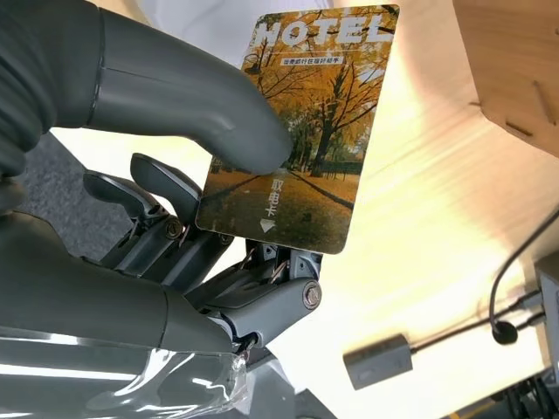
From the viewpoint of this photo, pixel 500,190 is 32.6 cm away.
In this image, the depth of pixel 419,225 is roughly 33.3 cm.
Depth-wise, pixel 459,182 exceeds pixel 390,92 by 4.3 cm.
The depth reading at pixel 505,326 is 40.0 cm.
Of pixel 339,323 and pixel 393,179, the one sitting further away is pixel 339,323.
